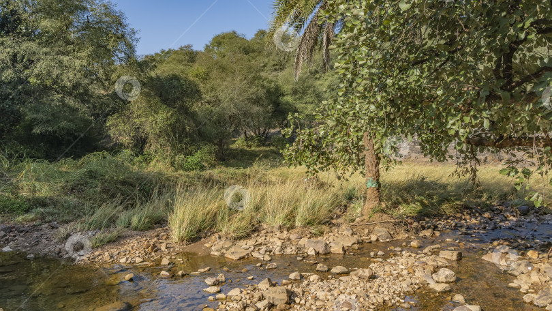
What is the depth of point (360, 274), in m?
4.87
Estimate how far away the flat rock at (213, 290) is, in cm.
462.5
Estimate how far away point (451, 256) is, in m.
5.54
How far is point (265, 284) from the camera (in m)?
4.67
